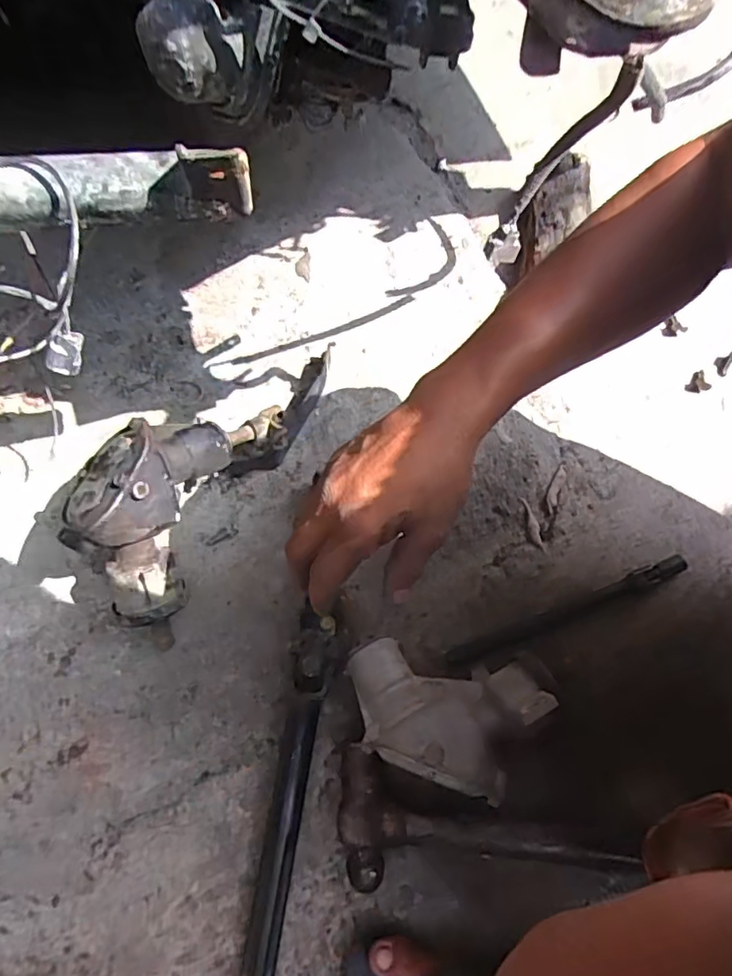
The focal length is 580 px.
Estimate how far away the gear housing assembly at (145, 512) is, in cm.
53.2
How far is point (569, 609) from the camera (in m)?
0.570
